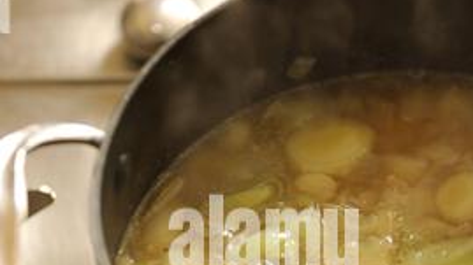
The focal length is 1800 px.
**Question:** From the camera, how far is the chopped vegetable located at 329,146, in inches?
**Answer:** About 33.4 in.

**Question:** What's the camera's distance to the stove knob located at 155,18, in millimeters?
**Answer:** About 932 mm.

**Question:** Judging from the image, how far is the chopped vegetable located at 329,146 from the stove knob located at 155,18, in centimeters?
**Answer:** About 14.1 cm.

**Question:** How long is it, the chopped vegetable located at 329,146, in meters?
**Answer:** About 0.041 m.

